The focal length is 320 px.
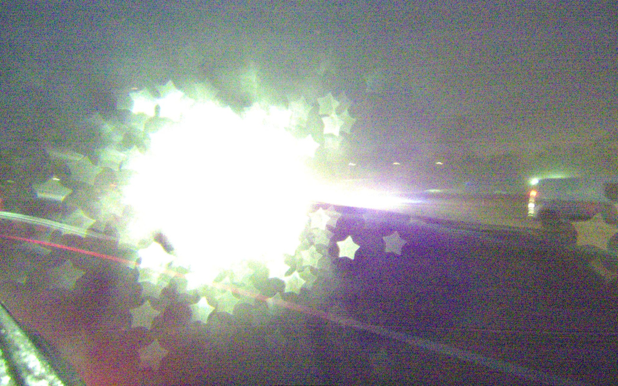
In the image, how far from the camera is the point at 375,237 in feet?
28.4

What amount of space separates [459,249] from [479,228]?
2.81 feet

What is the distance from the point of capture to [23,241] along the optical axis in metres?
10.1

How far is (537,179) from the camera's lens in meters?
11.7

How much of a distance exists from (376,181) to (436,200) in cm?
3512

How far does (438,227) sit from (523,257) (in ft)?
8.46

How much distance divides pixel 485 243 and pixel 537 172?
624 cm

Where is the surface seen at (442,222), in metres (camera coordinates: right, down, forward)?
(3.77, 0.82, 8.75)

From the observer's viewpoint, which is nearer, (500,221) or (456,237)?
(456,237)

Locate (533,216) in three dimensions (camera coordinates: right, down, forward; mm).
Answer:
(8355, 879, 11686)

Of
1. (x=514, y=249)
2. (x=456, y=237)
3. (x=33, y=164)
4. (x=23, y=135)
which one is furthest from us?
(x=33, y=164)

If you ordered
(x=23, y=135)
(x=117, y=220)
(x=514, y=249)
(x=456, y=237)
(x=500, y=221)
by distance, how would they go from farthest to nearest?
(x=23, y=135), (x=117, y=220), (x=500, y=221), (x=456, y=237), (x=514, y=249)

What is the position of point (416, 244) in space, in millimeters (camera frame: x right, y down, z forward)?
(2723, 1233, 7769)

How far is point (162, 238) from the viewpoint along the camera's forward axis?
33.3ft

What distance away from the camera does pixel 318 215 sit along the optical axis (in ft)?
53.5

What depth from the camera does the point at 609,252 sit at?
5492 mm

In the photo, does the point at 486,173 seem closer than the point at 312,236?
No

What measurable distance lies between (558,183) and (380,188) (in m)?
56.1

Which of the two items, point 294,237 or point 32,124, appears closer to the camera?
point 294,237

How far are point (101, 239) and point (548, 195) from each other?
14.7 m

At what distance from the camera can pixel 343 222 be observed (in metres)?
13.4

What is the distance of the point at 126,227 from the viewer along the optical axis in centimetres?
1272

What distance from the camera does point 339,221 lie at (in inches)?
544
